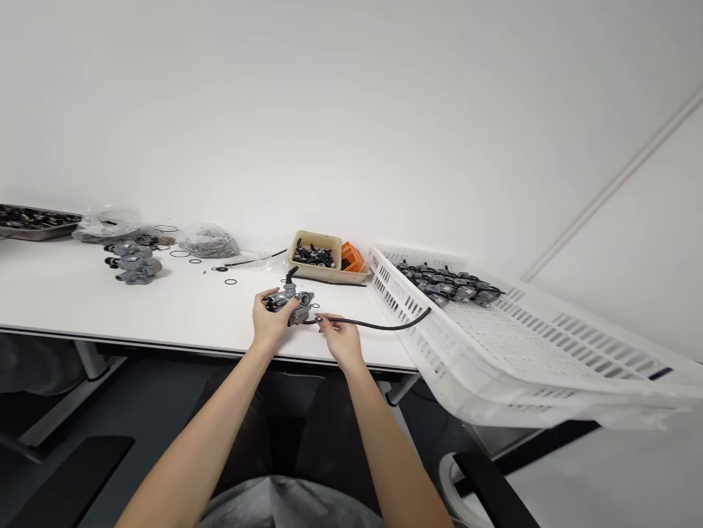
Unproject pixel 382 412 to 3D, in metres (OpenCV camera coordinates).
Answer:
(0.039, 0.263, 0.318)

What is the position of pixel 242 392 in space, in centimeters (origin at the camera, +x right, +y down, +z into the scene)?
(-14.2, 22.1, 27.9)

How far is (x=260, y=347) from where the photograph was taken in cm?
32.3

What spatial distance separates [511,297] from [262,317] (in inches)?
29.72

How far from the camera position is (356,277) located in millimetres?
695

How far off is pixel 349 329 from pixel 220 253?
0.513 meters

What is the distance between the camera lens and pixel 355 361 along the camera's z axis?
35.8 cm

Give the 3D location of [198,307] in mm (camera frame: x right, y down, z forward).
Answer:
(-377, 141, 509)

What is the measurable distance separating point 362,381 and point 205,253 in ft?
1.939

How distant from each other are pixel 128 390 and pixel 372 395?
1.172m

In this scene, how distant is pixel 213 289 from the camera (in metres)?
0.523

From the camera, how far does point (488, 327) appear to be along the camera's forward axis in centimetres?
66.6

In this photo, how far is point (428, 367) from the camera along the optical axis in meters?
0.417

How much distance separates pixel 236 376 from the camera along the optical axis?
0.939ft

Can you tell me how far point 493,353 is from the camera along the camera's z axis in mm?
553

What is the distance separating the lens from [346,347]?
0.365 metres

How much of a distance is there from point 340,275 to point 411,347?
1.002 feet
